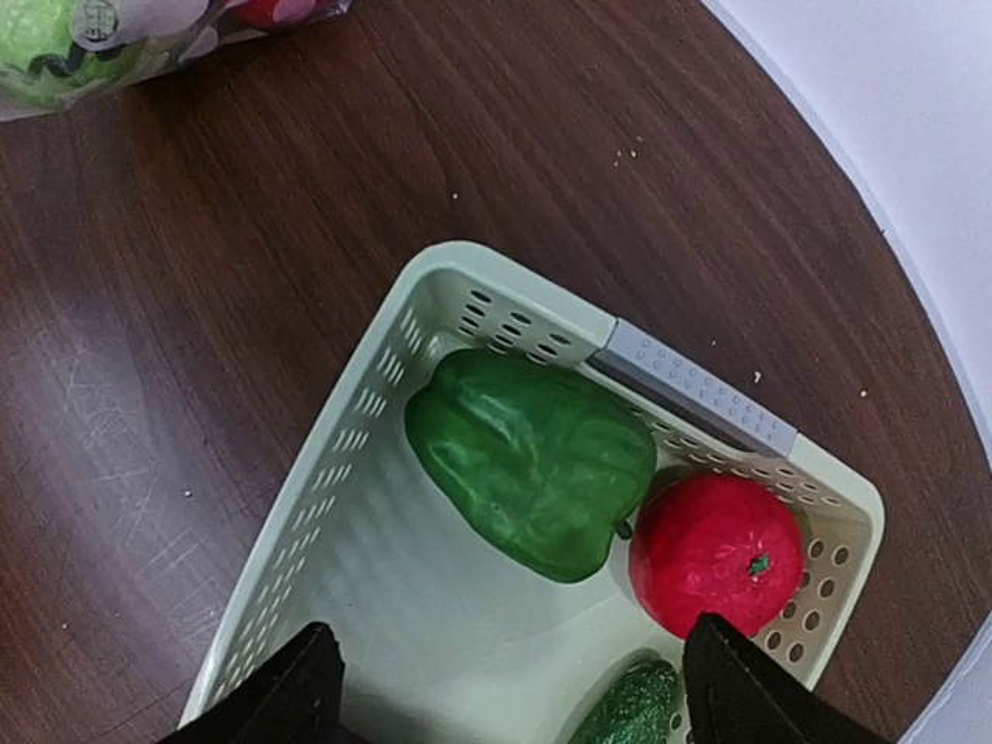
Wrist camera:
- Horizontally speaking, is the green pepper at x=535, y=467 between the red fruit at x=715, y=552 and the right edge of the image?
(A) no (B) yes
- A
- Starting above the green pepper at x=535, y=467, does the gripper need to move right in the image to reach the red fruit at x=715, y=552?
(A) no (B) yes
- B
